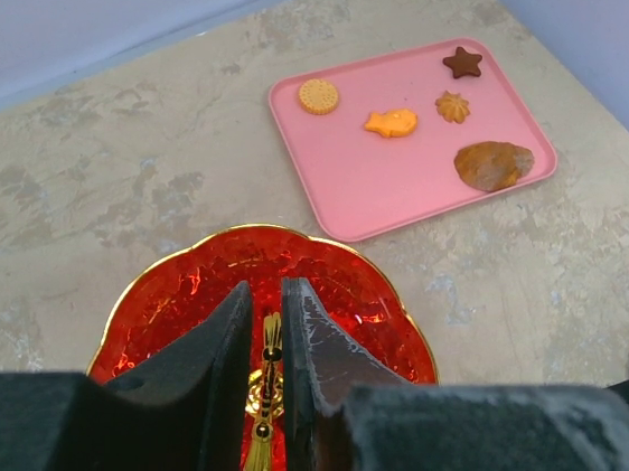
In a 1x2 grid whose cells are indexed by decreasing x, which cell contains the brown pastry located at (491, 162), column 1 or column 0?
Column 0.
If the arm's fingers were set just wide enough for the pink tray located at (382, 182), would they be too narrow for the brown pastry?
No.
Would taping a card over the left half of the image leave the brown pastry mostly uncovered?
Yes.
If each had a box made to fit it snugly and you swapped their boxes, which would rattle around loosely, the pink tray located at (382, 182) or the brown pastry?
The brown pastry.
